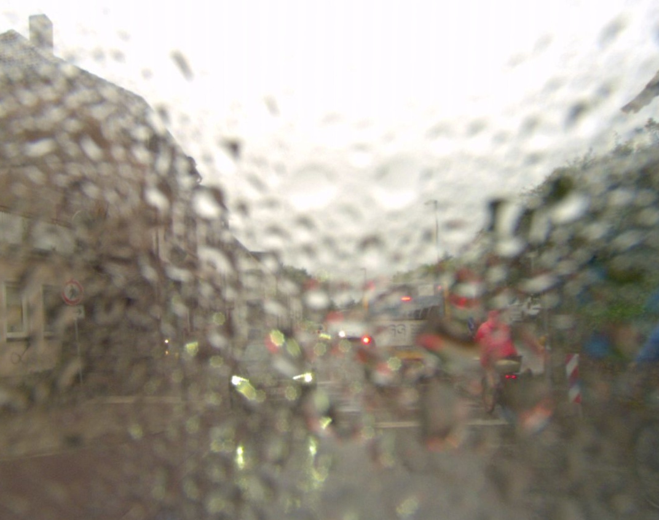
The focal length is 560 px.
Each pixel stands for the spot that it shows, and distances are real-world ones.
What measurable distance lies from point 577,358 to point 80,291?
11265 mm

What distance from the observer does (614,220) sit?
522 inches

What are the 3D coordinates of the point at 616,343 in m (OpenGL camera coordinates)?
(5.02, -1.59, -11.15)

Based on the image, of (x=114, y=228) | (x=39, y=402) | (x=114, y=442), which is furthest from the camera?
(x=114, y=228)

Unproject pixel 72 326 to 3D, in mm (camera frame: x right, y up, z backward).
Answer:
(-7172, -1785, -14362)

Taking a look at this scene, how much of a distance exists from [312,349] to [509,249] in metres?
37.6

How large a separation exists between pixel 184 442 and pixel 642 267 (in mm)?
9874

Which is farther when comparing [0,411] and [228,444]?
[0,411]

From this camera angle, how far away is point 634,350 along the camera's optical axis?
421 inches

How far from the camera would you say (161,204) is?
17070 mm

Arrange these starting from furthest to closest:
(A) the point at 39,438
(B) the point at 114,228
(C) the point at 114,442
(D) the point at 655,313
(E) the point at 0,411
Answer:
(B) the point at 114,228, (E) the point at 0,411, (D) the point at 655,313, (A) the point at 39,438, (C) the point at 114,442

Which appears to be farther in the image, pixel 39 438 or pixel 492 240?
pixel 492 240

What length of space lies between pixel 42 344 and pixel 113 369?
1.86 meters

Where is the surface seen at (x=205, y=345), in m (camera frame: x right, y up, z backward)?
(-5.25, -3.52, -22.23)

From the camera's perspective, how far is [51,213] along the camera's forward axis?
15.9 metres

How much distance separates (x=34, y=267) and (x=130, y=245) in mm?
3296

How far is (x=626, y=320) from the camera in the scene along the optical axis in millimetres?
11296

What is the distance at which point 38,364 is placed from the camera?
12.8 m

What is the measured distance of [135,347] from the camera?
14.3 meters

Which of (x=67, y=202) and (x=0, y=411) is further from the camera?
(x=67, y=202)

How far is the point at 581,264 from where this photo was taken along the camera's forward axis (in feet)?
42.5

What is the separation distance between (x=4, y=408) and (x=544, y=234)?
13216mm

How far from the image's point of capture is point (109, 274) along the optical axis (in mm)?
15762
